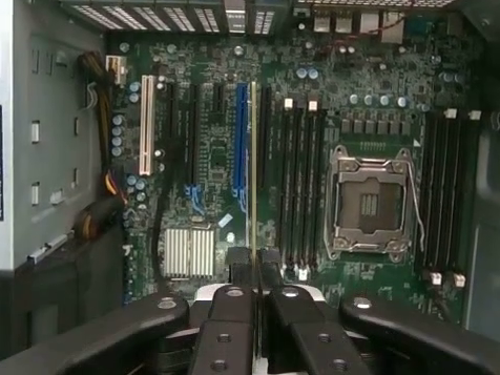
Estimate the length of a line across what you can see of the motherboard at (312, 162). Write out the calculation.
Physical span ≈ 32.0 cm
Opposite edges: (112, 156), (473, 167)
Apparent span = √((473 − 112)² + (167 − 156)²) = 361 px
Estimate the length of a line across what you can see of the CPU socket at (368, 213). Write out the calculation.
Physical span ≈ 8.3 cm
Opposite edges: (366, 252), (371, 158)
Apparent span = √((371 − 366)² + (252 − 158)²) = 94 px
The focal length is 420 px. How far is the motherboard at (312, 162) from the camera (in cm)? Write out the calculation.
Distance = focal length × physical span / apparent span = 420 × 32.0 / 361 = 37.2 cm
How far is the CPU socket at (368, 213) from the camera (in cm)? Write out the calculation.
Distance = focal length × physical span / apparent span = 420 × 8.3 / 94 = 37.1 cm
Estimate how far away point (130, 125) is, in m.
0.37
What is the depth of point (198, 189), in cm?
36.8
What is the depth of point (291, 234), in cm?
36.9
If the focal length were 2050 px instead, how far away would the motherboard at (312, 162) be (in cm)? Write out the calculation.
Distance = focal length × physical span / apparent span = 2050 × 32.0 / 361 = 181.7 cm
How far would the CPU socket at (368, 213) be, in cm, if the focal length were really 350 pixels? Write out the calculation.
Distance = focal length × physical span / apparent span = 350 × 8.3 / 94 = 30.9 cm
